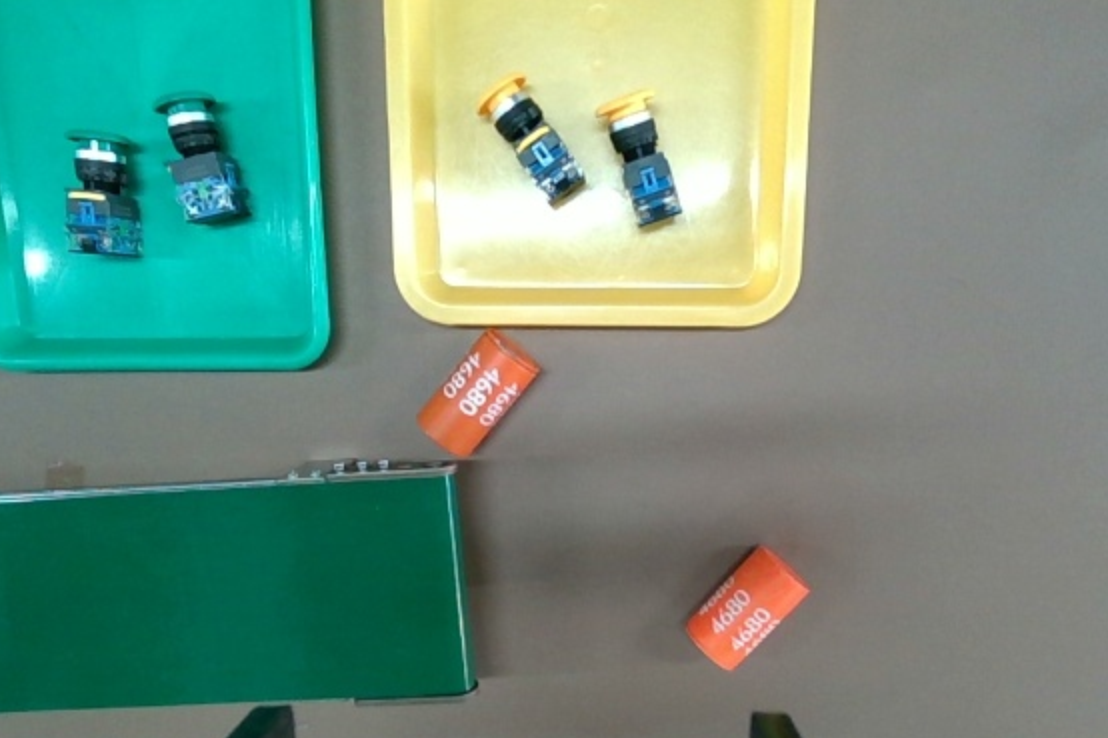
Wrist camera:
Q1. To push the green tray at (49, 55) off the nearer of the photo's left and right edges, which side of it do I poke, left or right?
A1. right

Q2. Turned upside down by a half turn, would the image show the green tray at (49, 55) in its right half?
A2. yes

